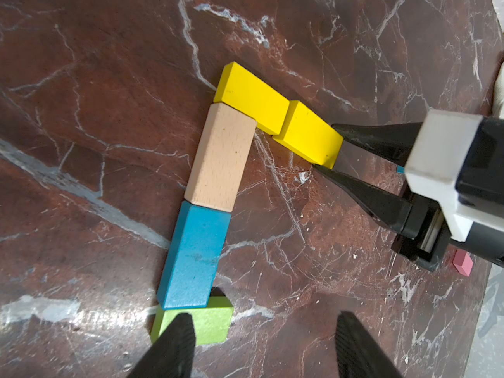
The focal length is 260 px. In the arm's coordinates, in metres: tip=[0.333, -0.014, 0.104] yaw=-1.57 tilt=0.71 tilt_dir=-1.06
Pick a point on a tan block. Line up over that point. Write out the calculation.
Tan block: pixel (220, 156)
Where the gripper would land: (188, 252)
Gap right in the image: about 0.022 m
Gap up in the image: about 0.053 m
Image right, in the arm's axes = (cos(yaw), sin(yaw)) = (cos(-1.57), sin(-1.57)) = (0.001, -1.000)
Image up, in the arm's axes = (-sin(yaw), cos(yaw)) = (1.000, 0.001)
Move = gap right * image right + gap up * image up = 0.022 * (0.001, -1.000) + 0.053 * (1.000, 0.001) = (0.053, -0.022) m
Goal = tip + move = (0.333, -0.014) + (0.053, -0.022) = (0.386, -0.036) m
Length of the move = sqrt(0.053^2 + (-0.022)^2) = 0.057 m
Already lined up (within 0.02 m)? 0.057 >= 0.02, so no
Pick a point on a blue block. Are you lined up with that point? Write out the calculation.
Blue block: pixel (194, 257)
Where the gripper would land: (188, 252)
Gap right in the image: about 0.004 m
Gap up in the image: about -0.004 m
Image right, in the arm's axes = (cos(yaw), sin(yaw)) = (cos(-1.57), sin(-1.57)) = (0.001, -1.000)
Image up, in the arm's axes = (-sin(yaw), cos(yaw)) = (1.000, 0.001)
Move = gap right * image right + gap up * image up = 0.004 * (0.001, -1.000) + (-0.004) * (1.000, 0.001) = (-0.004, -0.004) m
Goal = tip + move = (0.333, -0.014) + (-0.004, -0.004) = (0.329, -0.018) m
Length of the move = sqrt((-0.004)^2 + (-0.004)^2) = 0.006 m
Lined up (within 0.02 m)? 0.006 < 0.02, so yes
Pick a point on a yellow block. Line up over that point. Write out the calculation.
Yellow block: pixel (251, 98)
Where the gripper would land: (188, 252)
Gap right in the image: about 0.046 m
Gap up in the image: about 0.087 m
Image right, in the arm's axes = (cos(yaw), sin(yaw)) = (cos(-1.57), sin(-1.57)) = (0.001, -1.000)
Image up, in the arm's axes = (-sin(yaw), cos(yaw)) = (1.000, 0.001)
Move = gap right * image right + gap up * image up = 0.046 * (0.001, -1.000) + 0.087 * (1.000, 0.001) = (0.087, -0.046) m
Goal = tip + move = (0.333, -0.014) + (0.087, -0.046) = (0.420, -0.060) m
Length of the move = sqrt(0.087^2 + (-0.046)^2) = 0.098 m
Already lined up (within 0.02 m)? 0.098 >= 0.02, so no
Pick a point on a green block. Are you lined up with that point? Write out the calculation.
Green block: pixel (207, 319)
Where the gripper would land: (188, 252)
Gap right in the image: about 0.011 m
Gap up in the image: about -0.048 m
Image right, in the arm's axes = (cos(yaw), sin(yaw)) = (cos(-1.57), sin(-1.57)) = (0.001, -1.000)
Image up, in the arm's axes = (-sin(yaw), cos(yaw)) = (1.000, 0.001)
Move = gap right * image right + gap up * image up = 0.011 * (0.001, -1.000) + (-0.048) * (1.000, 0.001) = (-0.048, -0.011) m
Goal = tip + move = (0.333, -0.014) + (-0.048, -0.011) = (0.285, -0.025) m
Length of the move = sqrt((-0.048)^2 + (-0.011)^2) = 0.049 m
Lined up (within 0.02 m)? 0.049 >= 0.02, so no
